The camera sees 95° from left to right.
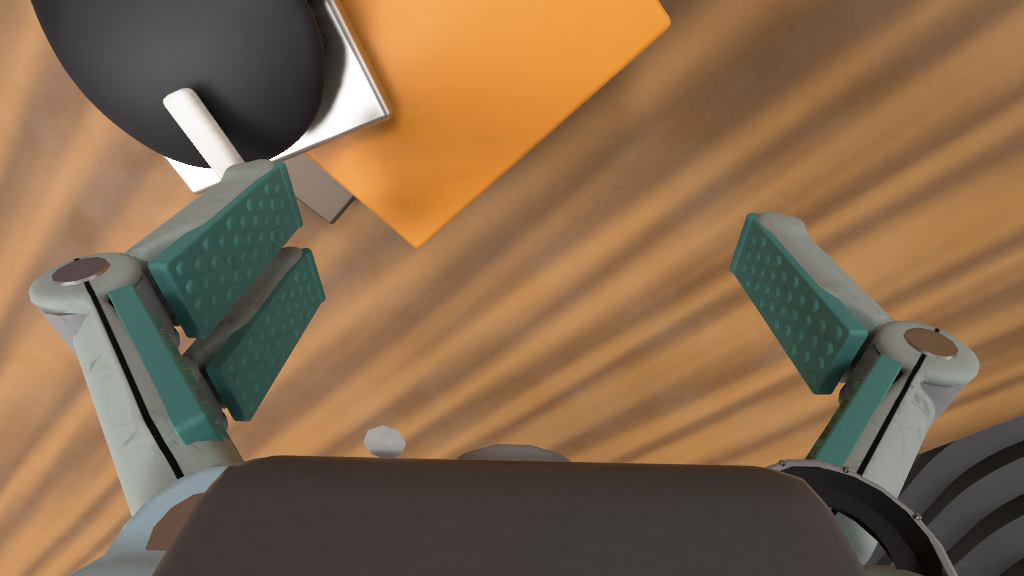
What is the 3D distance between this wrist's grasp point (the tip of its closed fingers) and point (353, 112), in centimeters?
6.4

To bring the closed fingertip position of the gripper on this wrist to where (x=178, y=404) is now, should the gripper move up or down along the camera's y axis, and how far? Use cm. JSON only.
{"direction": "down", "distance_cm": 2.8}

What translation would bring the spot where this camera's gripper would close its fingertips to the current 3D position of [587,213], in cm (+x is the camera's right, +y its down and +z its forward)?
(3.5, -2.3, 10.2)

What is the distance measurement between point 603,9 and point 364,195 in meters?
0.095

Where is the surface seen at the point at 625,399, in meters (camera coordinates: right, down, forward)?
(0.075, 0.074, 0.309)

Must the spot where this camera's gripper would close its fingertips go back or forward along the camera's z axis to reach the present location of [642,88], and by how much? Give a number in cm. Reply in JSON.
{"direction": "forward", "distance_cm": 6.7}

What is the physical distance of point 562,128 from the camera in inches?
8.27

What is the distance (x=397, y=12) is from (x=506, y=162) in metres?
0.052

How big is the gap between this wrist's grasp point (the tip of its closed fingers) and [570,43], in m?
0.057

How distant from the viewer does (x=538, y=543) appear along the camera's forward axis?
20 millimetres

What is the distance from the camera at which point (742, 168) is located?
0.711ft

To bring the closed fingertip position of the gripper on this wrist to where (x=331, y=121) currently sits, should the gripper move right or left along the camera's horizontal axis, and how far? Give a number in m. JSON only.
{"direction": "left", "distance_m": 0.057}

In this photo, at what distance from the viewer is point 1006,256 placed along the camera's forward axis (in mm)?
236

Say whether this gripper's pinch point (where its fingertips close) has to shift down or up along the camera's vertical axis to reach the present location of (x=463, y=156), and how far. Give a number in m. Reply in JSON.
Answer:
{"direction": "up", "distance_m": 0.029}

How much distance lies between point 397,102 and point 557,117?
50mm

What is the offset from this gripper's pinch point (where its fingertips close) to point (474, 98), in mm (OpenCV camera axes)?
(-14, -44, 10)

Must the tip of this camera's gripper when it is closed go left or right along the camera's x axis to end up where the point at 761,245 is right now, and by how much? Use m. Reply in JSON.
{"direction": "right", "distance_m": 0.060}

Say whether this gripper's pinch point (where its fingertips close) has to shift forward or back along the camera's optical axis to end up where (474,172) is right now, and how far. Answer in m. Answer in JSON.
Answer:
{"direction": "forward", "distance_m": 0.024}

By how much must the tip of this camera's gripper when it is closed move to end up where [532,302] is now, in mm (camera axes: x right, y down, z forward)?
(9, 22, 135)

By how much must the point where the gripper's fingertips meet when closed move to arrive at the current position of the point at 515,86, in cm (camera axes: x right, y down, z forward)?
(-0.1, -4.6, 0.8)
